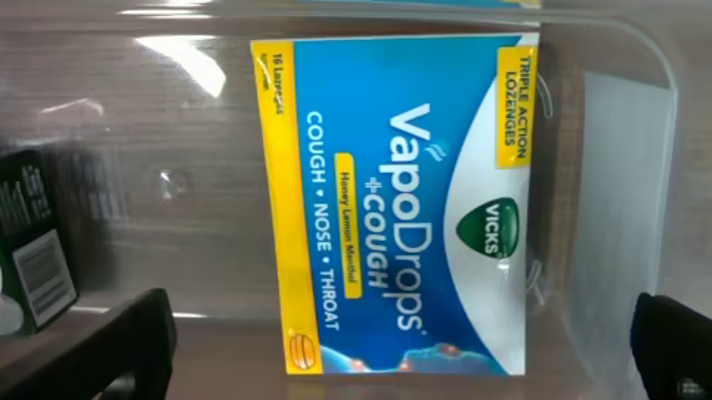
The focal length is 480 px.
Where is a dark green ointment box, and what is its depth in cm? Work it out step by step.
Location: (11, 287)
Opposite edges: (11, 154), (11, 332)
Span in pixels = 332 - 154 = 178 px
Actual span ≈ 6.4 cm
Distance from the camera = focal length × actual span / span in pixels = 480 × 6.4 / 178 = 17.3 cm
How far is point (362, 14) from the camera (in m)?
0.166
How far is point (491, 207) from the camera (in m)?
0.141
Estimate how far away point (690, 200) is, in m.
0.173
